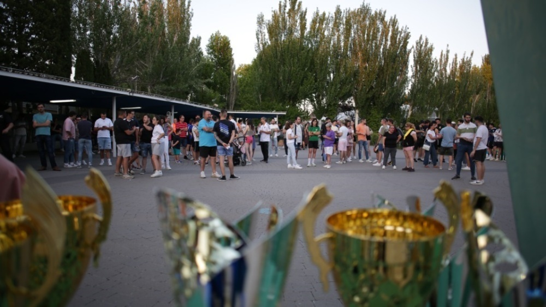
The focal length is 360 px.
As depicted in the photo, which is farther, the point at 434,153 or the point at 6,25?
the point at 6,25

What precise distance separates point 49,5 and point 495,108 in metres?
35.7

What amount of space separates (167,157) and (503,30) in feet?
35.8

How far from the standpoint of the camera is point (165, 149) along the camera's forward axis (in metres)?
11.2

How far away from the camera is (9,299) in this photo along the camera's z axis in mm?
691

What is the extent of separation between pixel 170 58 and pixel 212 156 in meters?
23.0

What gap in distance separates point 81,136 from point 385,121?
33.8ft

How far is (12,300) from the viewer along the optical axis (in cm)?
70

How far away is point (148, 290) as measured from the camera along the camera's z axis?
2947 mm

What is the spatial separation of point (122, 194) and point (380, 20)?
32.6 metres

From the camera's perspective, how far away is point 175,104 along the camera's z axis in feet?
72.0

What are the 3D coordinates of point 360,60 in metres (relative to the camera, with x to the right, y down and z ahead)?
(8.19, -8.72, 33.47)

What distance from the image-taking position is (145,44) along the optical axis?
28.1 meters

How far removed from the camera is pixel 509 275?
0.64 m

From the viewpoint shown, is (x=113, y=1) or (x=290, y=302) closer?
(x=290, y=302)

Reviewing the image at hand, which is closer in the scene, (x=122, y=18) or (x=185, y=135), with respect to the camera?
(x=185, y=135)

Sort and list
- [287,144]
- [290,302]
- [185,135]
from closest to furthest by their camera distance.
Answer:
[290,302]
[287,144]
[185,135]

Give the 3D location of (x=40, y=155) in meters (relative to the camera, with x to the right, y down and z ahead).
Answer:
(-6.78, 0.06, 10.45)

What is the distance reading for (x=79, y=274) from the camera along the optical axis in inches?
35.0

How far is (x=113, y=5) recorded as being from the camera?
2566cm

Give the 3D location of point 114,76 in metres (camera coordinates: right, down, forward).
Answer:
(-12.13, -5.93, 27.39)

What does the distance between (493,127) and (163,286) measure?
18.6 m

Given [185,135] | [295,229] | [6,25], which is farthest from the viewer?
[6,25]
